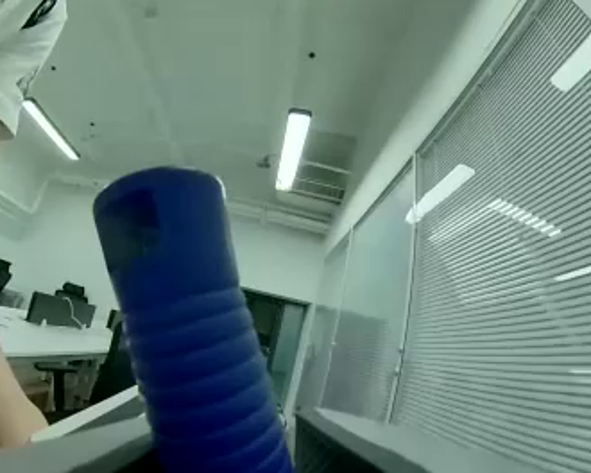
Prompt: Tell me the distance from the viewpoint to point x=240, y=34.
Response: ~245.7 centimetres

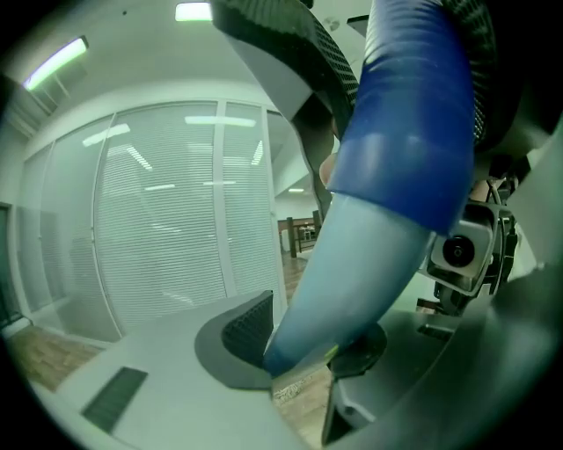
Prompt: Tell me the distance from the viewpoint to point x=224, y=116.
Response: ~104.8 centimetres

